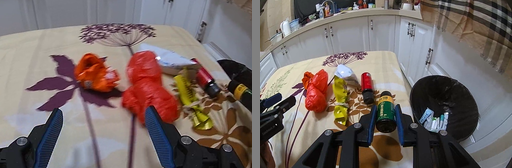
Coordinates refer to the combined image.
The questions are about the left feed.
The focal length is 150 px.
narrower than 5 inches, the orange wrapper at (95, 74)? Yes.
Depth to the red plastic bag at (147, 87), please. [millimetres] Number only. 154
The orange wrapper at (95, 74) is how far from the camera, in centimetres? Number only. 18.7
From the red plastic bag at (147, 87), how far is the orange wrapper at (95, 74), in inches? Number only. 2.6
